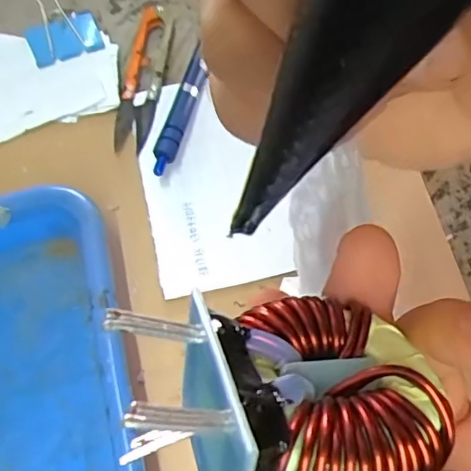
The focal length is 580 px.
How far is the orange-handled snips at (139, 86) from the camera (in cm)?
33.9
